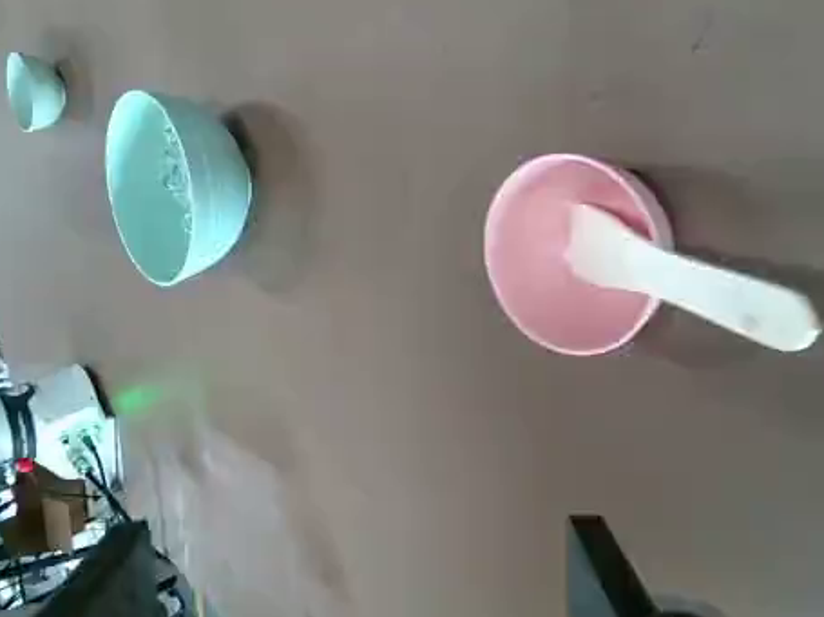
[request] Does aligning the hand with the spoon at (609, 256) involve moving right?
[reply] Yes
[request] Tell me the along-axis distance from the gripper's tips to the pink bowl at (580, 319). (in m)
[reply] About 0.284m
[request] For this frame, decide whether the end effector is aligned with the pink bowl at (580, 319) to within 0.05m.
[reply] No
